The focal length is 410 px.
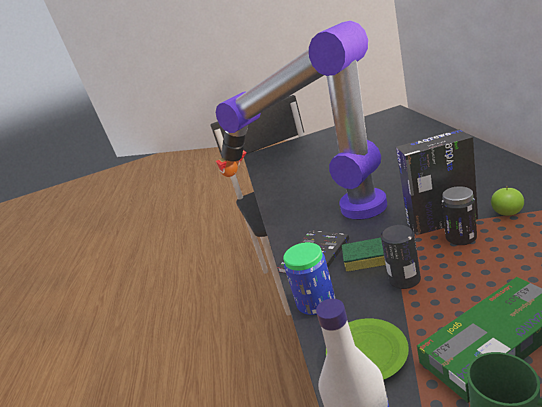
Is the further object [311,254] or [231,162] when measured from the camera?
[231,162]

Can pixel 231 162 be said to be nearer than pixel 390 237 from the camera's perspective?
No

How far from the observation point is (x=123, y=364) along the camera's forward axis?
1897mm

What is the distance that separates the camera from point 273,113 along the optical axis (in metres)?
1.932

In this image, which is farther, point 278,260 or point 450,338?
point 278,260

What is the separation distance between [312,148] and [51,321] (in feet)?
5.960

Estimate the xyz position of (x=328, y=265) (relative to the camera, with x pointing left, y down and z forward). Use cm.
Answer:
(-13.9, 15.0, 99.9)

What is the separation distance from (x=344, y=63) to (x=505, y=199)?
48.7 cm

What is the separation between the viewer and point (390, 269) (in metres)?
0.854

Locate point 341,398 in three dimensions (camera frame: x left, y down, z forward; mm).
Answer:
(-78, 215, 455)

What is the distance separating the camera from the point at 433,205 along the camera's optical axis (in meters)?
0.982

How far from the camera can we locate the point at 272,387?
1560mm

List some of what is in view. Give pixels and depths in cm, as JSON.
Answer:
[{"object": "jar", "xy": [308, 276], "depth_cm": 81.8}, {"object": "box", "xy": [486, 332], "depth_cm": 66.5}]

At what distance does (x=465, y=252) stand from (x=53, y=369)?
196.9 cm

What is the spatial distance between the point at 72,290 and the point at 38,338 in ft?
1.336

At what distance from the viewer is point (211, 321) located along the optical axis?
199.3cm

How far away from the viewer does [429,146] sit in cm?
92.8

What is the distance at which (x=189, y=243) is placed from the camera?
276.0 cm
